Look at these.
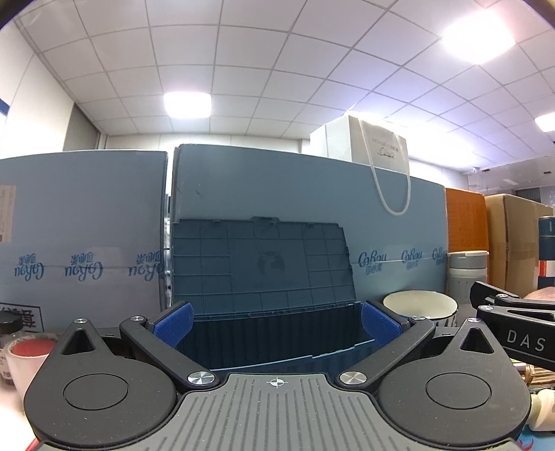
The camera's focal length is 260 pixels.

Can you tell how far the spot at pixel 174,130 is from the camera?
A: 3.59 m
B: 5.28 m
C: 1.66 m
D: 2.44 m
A
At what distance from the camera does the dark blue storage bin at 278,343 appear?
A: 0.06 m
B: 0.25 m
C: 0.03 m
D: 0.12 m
B
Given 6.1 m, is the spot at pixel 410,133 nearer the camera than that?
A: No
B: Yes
B
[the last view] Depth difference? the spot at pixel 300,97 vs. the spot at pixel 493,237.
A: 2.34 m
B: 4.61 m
A
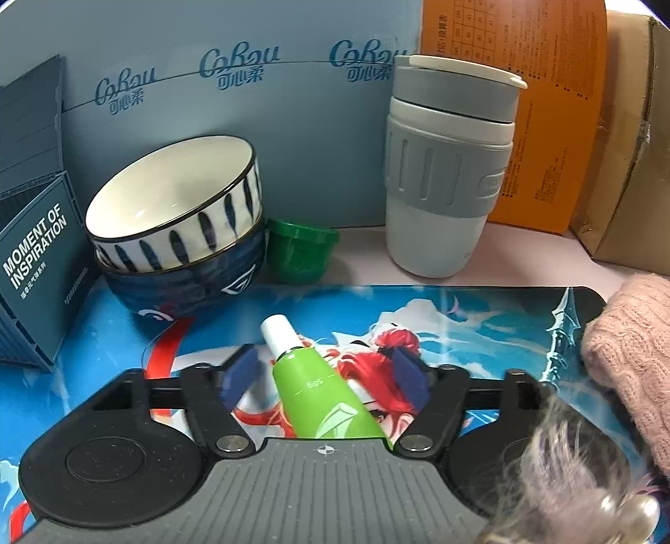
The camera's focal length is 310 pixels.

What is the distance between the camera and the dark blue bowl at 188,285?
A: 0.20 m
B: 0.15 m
B
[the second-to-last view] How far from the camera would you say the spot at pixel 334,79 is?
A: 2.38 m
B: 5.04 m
A
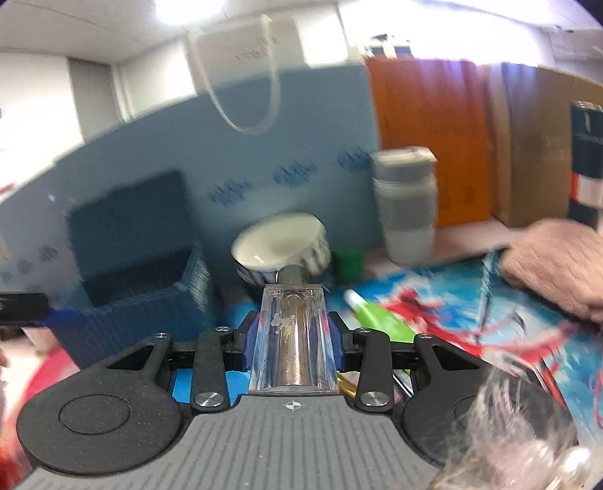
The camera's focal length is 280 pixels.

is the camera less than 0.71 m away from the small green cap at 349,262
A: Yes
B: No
A
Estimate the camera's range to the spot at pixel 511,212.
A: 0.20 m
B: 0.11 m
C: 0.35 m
C
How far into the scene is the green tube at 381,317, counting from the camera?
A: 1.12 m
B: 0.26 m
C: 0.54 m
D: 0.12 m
B
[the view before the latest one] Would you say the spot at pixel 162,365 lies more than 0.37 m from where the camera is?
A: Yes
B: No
B
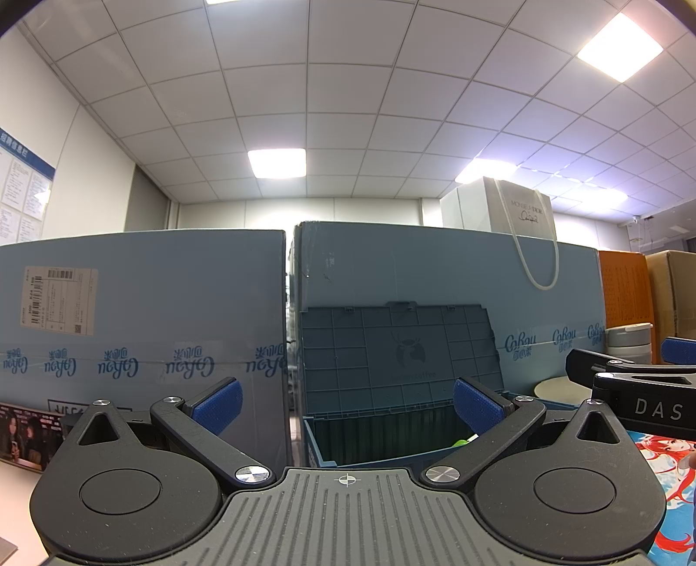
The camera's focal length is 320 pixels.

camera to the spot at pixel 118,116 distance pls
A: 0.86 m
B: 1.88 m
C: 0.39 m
B
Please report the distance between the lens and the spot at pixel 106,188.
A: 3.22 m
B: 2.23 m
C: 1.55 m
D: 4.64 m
B
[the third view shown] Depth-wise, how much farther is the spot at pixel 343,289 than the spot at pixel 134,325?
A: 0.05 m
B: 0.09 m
B
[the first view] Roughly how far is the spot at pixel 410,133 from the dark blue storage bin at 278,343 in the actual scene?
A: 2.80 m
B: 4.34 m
B
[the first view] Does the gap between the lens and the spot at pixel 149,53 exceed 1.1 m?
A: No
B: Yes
B
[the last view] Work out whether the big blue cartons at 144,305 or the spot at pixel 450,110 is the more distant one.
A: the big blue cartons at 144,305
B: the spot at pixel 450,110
B
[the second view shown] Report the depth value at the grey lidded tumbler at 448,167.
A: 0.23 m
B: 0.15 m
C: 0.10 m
B
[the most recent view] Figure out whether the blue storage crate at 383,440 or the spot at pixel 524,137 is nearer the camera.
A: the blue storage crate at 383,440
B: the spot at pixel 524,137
A
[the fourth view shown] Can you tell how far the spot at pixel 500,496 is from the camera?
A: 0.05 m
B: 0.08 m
A
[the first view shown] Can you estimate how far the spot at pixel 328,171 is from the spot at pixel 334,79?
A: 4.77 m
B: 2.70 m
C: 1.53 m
B
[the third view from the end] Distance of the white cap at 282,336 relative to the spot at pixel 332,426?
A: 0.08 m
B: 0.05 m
B
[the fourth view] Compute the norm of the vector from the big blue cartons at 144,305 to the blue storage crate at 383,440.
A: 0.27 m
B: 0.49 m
A
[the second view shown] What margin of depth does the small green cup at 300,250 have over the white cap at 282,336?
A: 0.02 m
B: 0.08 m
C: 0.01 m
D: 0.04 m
D
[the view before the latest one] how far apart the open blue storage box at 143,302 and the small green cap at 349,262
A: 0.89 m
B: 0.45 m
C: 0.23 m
C
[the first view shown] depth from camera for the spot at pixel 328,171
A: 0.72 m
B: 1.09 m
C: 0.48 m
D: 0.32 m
D
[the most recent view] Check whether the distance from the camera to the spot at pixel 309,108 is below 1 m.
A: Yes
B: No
B
